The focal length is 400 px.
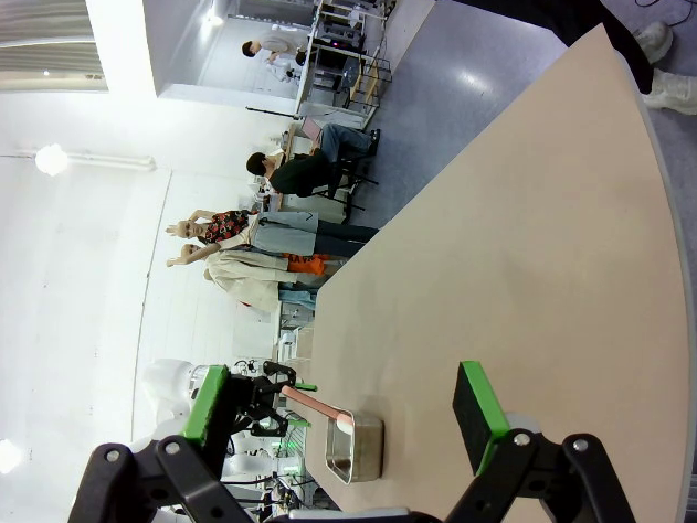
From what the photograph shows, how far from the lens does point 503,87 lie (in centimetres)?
177.8

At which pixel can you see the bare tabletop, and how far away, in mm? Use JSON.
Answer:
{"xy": [527, 217], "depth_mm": 370}

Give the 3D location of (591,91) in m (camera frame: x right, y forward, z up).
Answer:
(0.215, 0.288, 0.152)

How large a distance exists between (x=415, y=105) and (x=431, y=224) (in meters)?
2.645

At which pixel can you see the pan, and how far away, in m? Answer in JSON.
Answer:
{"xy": [356, 447], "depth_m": 0.590}

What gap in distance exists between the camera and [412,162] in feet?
9.318

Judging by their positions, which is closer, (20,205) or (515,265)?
(515,265)

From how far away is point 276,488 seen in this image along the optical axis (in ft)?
7.143

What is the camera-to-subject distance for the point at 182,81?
14.350ft

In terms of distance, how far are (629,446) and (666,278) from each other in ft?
0.387

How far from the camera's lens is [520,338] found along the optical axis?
1.159 ft

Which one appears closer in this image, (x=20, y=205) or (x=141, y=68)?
(x=141, y=68)

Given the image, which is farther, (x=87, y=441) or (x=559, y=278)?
(x=87, y=441)

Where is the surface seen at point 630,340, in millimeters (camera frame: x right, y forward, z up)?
(199, 231, -55)

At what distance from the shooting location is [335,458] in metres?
0.730

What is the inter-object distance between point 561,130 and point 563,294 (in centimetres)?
15.3

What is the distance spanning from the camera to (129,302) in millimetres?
4396

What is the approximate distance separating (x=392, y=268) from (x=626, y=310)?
0.485m

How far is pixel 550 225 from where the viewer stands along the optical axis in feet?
1.099
